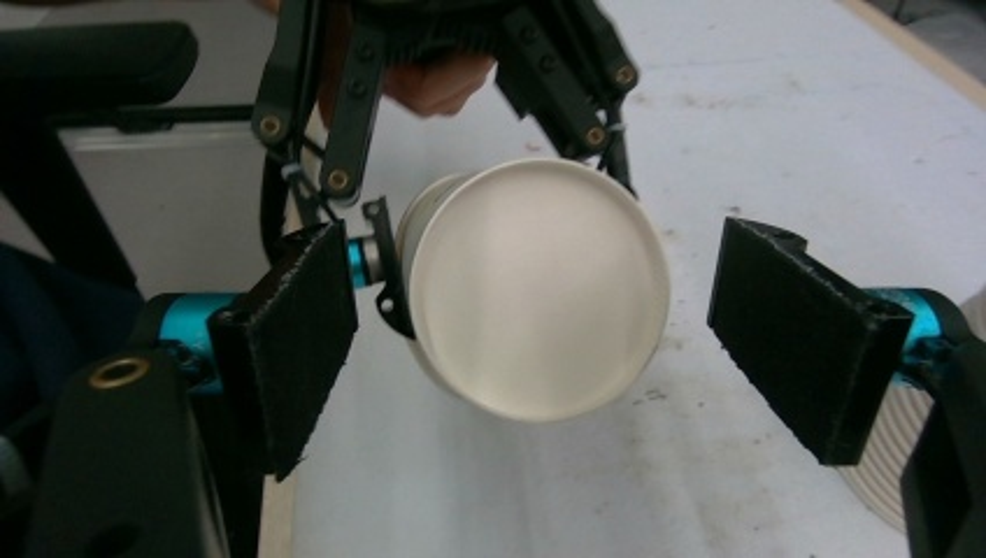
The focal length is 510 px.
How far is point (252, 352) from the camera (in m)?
0.07
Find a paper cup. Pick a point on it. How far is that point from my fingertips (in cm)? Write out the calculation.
Where the fingertips would meet: pixel (532, 307), depth ≈ 11.2 cm
Paper cup: pixel (531, 256), depth ≈ 9.5 cm
Forward = object depth − fingertip depth = 9.5 − 11.2 = -1.7 cm
Right of the fingertips ≈ -0.2 cm
Down from the fingertips ≈ -1.1 cm
Total distance = √(forward² + right² + down²) = √((-1.7)² + (-0.2)² + (-1.1)²) = 2.0 cm
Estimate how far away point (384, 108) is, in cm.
37.4
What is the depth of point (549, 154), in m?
0.35
